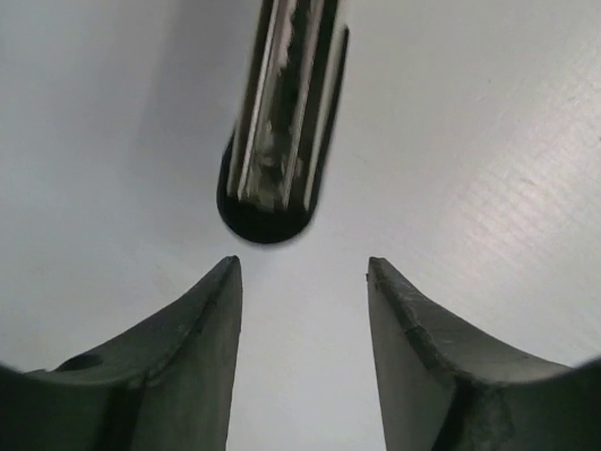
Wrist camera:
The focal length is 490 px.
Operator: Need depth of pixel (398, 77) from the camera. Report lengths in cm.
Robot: 17.4 centimeters
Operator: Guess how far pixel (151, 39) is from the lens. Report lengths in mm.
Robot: 177 millimeters
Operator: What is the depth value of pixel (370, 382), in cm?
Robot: 22.4 centimeters
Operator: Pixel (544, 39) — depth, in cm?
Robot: 16.5 centimeters
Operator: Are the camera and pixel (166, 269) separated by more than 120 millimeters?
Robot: Yep
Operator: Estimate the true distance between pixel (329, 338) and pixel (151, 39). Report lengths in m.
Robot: 0.141 meters
